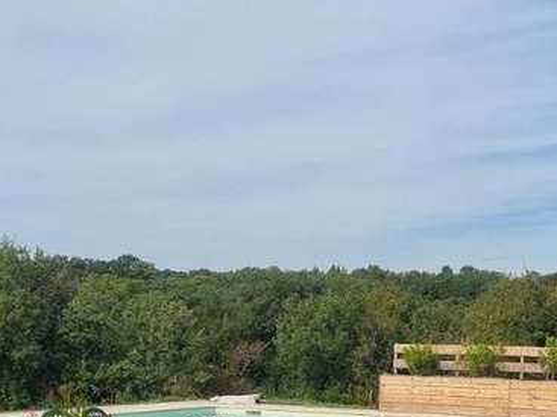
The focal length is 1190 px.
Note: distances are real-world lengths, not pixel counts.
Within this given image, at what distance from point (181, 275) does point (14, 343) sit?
2478cm

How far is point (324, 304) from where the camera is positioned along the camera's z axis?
29192mm

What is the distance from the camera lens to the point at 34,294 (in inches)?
1040

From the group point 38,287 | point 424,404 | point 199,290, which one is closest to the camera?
point 424,404

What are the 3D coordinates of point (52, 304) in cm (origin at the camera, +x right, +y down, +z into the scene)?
(-506, 215, 2681)

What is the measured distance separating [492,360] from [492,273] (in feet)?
75.0

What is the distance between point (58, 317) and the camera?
2690 cm

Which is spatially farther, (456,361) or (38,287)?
(38,287)

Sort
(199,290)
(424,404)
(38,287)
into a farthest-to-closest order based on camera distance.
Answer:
(199,290)
(38,287)
(424,404)

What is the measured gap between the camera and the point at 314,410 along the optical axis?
2351 cm

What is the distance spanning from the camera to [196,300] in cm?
3780

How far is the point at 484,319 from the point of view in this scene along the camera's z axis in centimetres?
2734

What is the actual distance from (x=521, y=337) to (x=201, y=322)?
8.29m

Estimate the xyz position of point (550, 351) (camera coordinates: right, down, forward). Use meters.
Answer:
(4.88, 2.56, 21.07)

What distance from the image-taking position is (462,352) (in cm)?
2249

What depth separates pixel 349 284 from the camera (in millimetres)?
32921

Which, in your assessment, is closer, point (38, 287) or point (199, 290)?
point (38, 287)

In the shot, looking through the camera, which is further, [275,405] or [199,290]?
[199,290]

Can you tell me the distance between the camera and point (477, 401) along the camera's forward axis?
22.0 metres

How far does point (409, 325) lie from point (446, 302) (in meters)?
4.71

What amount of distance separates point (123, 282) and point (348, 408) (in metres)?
8.56

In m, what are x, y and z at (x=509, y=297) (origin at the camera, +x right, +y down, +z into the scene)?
(5.46, 2.12, 27.84)

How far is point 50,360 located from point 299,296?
9339mm
